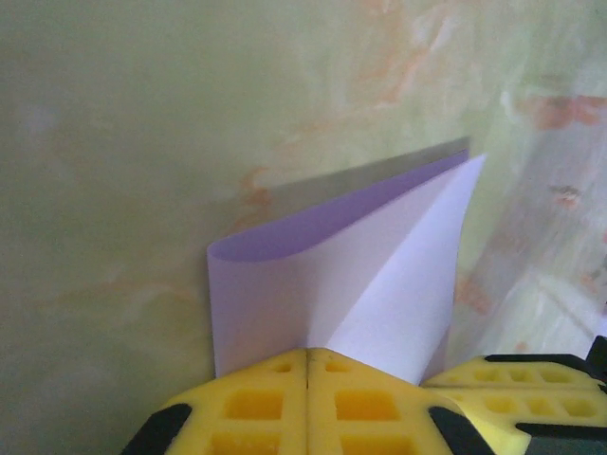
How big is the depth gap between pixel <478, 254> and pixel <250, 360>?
2.8 in

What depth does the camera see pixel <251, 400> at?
2.8 in

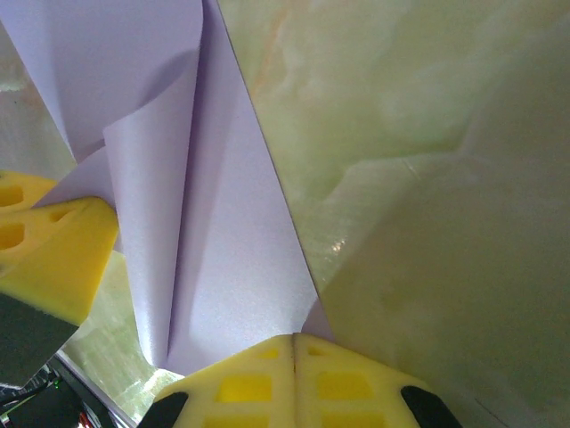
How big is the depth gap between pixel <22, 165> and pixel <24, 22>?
3.3 in

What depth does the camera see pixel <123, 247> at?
4.2 in

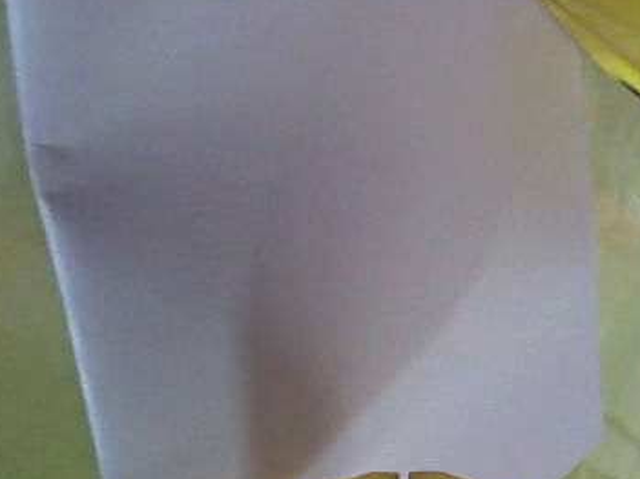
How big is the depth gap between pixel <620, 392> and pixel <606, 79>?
2.6 in

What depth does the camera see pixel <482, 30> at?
4.1 in

